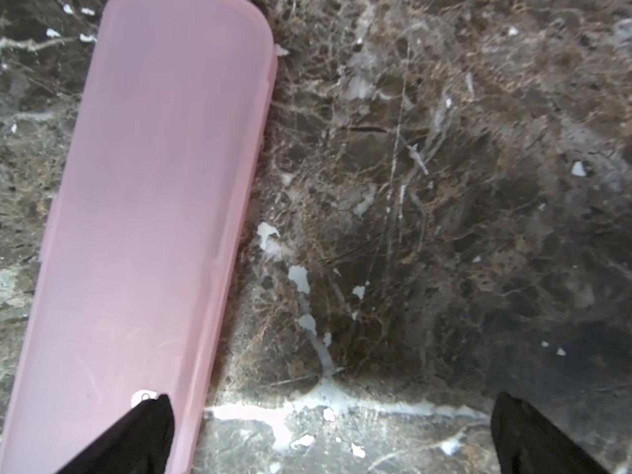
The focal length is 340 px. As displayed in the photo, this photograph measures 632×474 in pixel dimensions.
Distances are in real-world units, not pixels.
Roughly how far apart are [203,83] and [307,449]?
16.3 centimetres

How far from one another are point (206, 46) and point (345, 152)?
80 mm

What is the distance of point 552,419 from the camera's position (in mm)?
150

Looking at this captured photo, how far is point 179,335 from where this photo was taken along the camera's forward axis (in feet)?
0.519

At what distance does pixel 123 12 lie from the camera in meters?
0.155

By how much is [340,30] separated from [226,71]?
0.186 ft

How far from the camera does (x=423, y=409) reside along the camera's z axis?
0.153 metres

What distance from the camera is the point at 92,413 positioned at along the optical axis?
0.160 metres

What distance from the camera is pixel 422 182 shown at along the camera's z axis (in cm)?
15.2

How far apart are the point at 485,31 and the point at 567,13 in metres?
0.039

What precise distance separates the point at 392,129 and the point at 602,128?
0.098 m

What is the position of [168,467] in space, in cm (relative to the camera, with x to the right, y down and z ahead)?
(-6.6, 9.6, 15.8)

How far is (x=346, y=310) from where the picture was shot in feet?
0.508

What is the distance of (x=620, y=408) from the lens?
5.86 inches

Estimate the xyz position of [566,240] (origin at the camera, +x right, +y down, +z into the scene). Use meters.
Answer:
(0.115, 0.001, 0.150)

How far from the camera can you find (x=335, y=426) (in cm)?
15.5

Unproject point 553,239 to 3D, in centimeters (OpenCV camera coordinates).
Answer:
(10.9, 0.1, 15.0)
